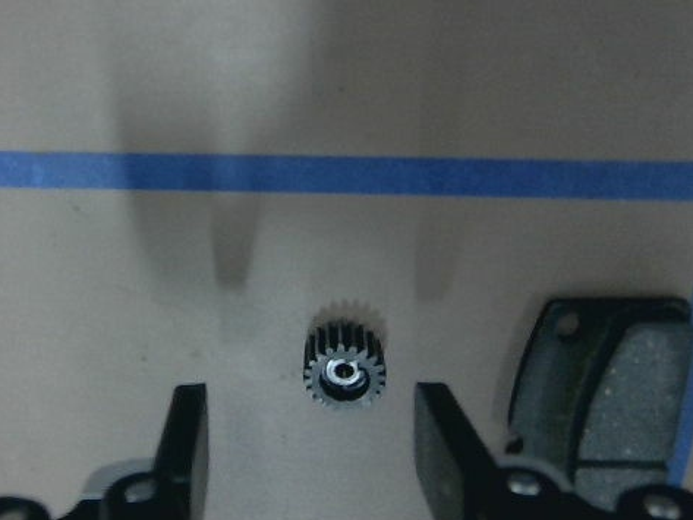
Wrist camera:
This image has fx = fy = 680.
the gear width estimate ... 0.8 in
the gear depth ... 7.2 in
